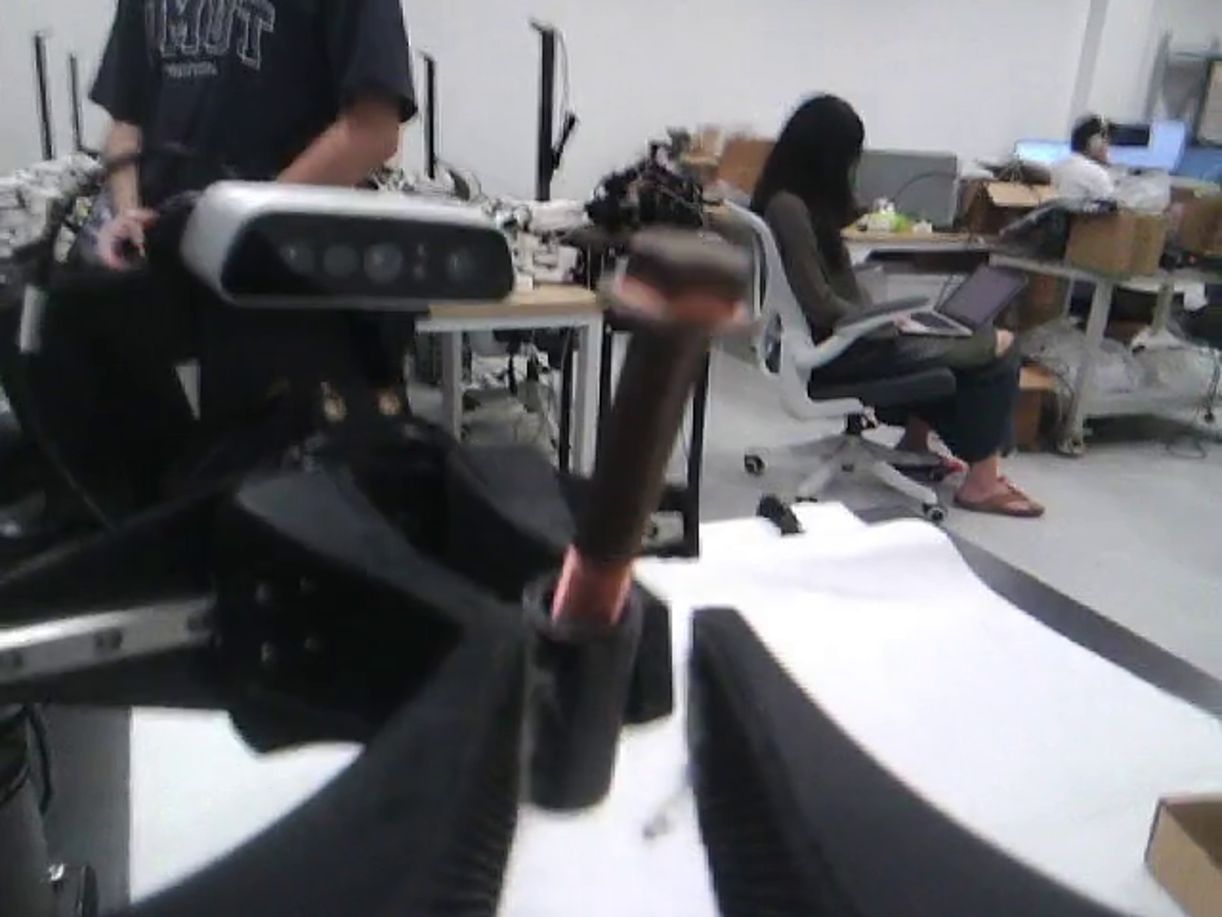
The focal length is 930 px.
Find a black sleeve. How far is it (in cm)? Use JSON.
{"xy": [367, 42], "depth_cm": 119.9}
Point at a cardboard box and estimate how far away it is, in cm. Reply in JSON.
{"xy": [1121, 243], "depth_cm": 331.0}
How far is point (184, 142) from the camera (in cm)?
128.2
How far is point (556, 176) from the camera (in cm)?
217.0
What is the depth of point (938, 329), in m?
2.715
